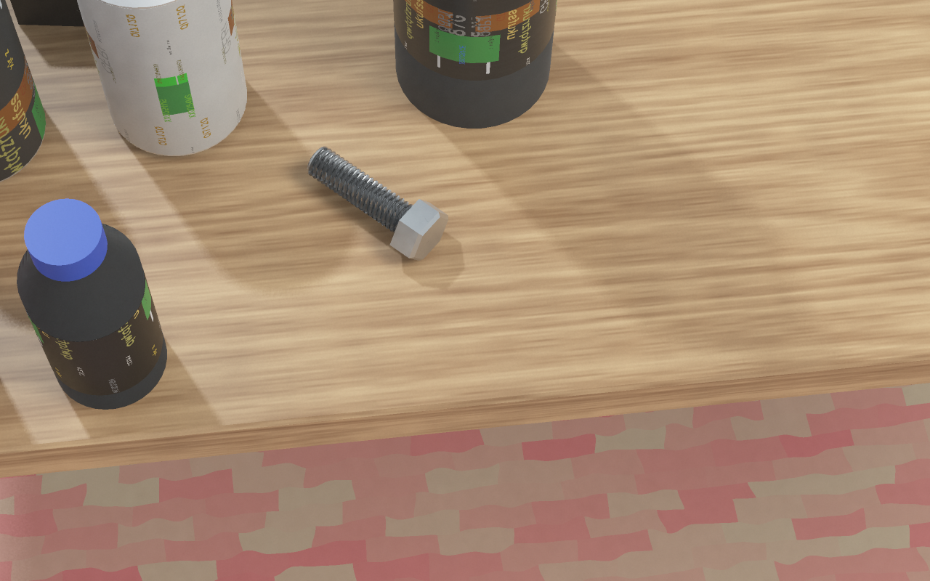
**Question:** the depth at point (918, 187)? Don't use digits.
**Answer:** eighty-two centimetres

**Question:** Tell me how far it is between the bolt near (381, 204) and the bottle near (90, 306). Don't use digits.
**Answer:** sixteen centimetres

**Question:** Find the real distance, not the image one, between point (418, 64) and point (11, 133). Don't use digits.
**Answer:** nineteen centimetres

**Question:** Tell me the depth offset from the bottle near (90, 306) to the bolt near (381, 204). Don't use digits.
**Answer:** ten centimetres

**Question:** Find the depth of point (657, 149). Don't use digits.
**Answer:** eighty-three centimetres

